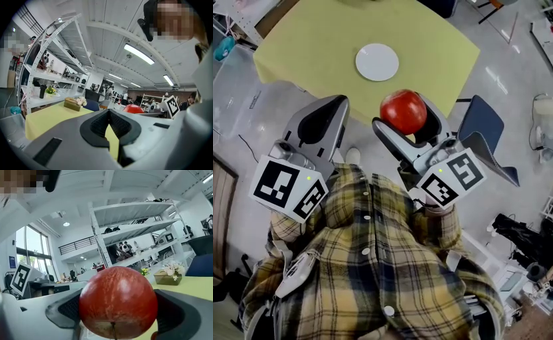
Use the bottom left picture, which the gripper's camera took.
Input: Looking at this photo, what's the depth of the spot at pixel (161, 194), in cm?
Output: about 187.9 centimeters
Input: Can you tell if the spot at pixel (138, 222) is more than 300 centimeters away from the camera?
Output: yep
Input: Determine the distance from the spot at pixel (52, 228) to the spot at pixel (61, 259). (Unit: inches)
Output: about 109.5 inches
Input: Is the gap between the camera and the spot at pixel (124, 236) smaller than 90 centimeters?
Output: nope
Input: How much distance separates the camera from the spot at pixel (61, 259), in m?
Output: about 6.681 meters
